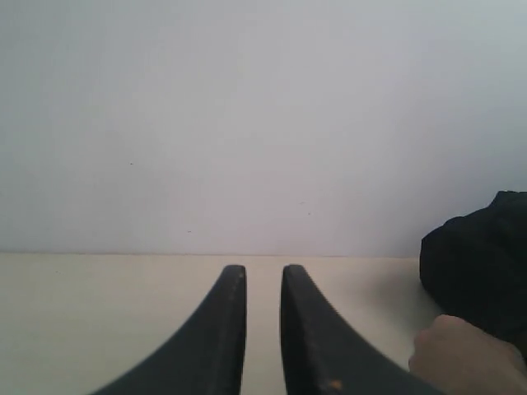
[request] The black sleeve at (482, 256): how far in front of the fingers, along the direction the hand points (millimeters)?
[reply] About 293 millimeters.
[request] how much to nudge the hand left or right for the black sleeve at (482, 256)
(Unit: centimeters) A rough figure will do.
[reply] Right by 25 centimeters.
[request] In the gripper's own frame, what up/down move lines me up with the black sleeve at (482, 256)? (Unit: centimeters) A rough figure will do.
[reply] Down by 16 centimeters.
